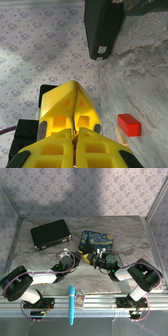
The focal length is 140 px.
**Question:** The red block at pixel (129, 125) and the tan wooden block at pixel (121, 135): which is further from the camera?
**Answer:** The tan wooden block.

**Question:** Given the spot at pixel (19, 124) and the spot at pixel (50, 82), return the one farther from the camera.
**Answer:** The spot at pixel (50, 82).

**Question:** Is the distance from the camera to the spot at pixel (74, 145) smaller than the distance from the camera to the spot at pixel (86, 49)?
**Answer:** Yes.

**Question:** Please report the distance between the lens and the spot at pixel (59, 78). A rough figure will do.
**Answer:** 0.70 m.

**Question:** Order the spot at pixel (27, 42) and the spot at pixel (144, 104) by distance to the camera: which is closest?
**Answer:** The spot at pixel (144, 104).

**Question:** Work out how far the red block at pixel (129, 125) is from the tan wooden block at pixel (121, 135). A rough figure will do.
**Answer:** 0.11 m.

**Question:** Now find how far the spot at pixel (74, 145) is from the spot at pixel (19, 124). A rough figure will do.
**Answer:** 0.11 m.

